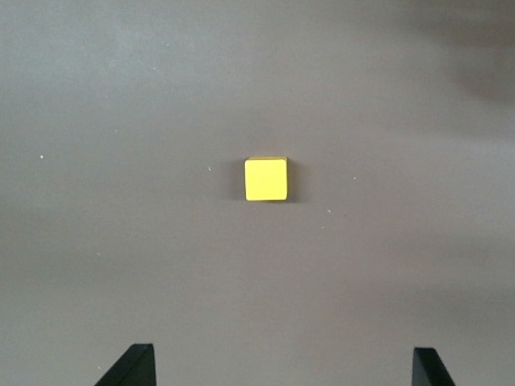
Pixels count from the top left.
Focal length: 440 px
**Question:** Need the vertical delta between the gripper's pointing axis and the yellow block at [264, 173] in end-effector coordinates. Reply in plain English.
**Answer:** Viewed through the wrist-mounted camera, the yellow block at [264, 173] is displaced vertically from the gripper's boresight by 4.7cm up.

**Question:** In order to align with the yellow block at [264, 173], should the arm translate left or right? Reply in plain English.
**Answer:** The side of the gripper that the yellow block at [264, 173] is on is the left.

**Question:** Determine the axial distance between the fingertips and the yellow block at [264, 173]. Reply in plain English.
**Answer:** In the gripper's forward direction, the gap from the tips to the yellow block at [264, 173] measures 37.8cm.

